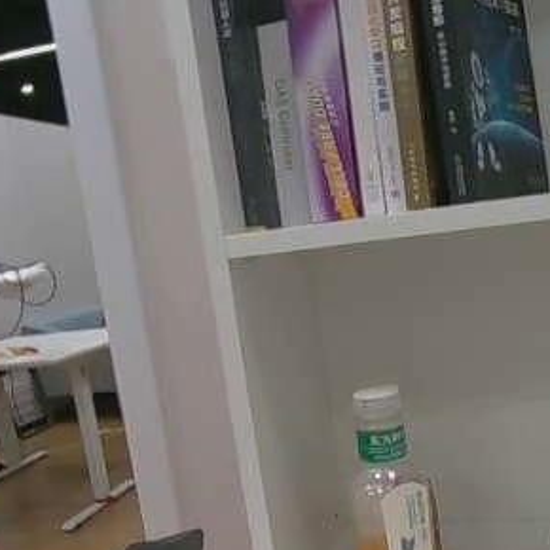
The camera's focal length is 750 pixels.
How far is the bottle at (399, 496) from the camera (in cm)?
63.3
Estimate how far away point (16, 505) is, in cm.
357.4
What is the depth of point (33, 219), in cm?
537.9
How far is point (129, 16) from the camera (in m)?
0.81
